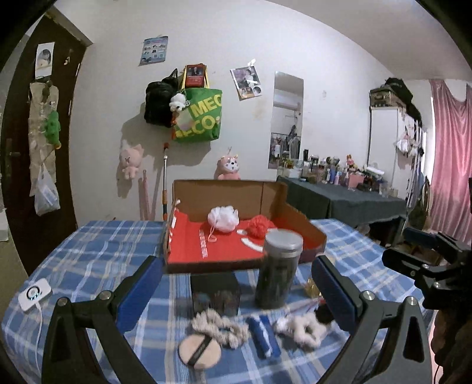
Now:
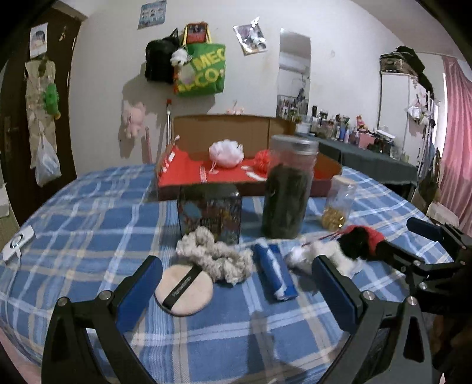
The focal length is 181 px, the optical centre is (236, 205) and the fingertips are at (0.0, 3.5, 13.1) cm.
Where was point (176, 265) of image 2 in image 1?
[192, 335]
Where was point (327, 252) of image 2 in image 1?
[304, 323]
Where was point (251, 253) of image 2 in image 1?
[247, 327]
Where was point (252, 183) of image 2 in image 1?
[247, 261]
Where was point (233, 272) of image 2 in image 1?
[235, 341]
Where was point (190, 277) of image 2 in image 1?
[204, 344]
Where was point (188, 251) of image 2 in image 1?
[203, 328]
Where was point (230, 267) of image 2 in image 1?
[233, 338]
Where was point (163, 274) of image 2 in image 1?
[184, 342]
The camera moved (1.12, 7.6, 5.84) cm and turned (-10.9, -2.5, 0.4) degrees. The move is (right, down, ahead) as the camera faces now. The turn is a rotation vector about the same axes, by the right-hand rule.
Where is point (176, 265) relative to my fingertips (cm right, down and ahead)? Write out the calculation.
Same point in image 1: (192, 335)
Lens distortion: too large to triangulate
Estimated depth ≈ 16.5 cm
Right of the camera ≈ -5.9 cm
Down from the camera ≈ 5.9 cm
Offset = (right, down, depth) - fingertips = (-5.9, 5.9, 16.5) - (0.0, 3.5, 13.1) = (-5.9, 2.4, 3.4) cm
Between the fingers? no
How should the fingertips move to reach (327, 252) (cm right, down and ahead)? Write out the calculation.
Same point in image 1: (304, 323)
Lens distortion: too large to triangulate
Estimated depth ≈ 17.3 cm
Right of the camera ≈ 9.8 cm
Down from the camera ≈ 5.1 cm
Offset = (right, down, depth) - fingertips = (9.8, 5.1, 17.3) - (0.0, 3.5, 13.1) = (9.8, 1.6, 4.2) cm
Between the fingers? no
